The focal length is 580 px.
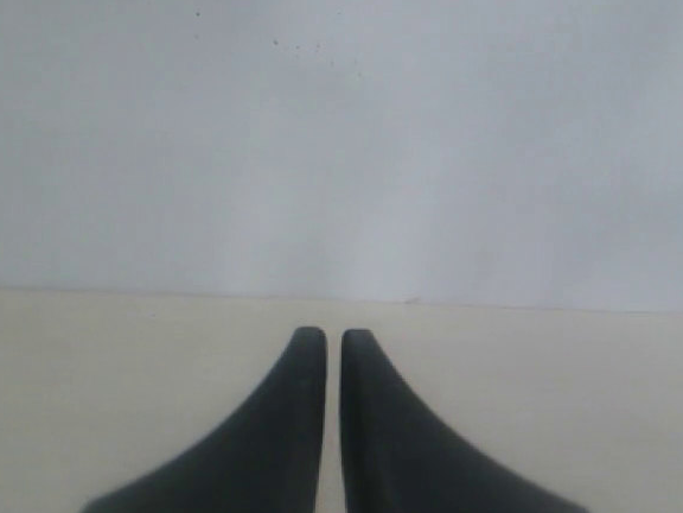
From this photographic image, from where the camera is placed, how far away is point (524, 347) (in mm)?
678

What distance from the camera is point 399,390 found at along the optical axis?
3.56 inches

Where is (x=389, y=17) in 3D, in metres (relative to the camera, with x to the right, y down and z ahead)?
(0.043, -0.212, 0.513)

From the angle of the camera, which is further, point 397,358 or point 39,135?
point 397,358

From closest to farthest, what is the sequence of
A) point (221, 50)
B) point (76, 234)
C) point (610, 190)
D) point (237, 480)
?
point (237, 480), point (221, 50), point (76, 234), point (610, 190)

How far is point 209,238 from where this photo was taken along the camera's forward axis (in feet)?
1.943

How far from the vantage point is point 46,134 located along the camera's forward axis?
505 millimetres

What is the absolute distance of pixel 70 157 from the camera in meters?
0.519

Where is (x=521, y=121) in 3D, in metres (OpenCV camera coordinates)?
(0.183, -0.137, 0.592)

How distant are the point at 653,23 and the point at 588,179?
0.549ft

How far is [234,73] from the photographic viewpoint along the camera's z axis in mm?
511

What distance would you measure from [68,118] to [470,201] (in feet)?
1.319

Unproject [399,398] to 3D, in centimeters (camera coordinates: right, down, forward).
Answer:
(0.9, 2.1, 8.8)

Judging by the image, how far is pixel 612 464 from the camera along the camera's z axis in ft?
1.708

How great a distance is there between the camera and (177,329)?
1.887ft

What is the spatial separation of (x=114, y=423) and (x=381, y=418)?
1.390 feet

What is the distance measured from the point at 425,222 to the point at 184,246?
257mm

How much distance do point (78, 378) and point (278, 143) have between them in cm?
26.7

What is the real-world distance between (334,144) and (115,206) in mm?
216

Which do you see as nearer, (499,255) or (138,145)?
(138,145)

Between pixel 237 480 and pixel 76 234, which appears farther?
pixel 76 234

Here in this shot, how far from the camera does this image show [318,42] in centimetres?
51.2

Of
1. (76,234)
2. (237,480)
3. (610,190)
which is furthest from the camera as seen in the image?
(610,190)
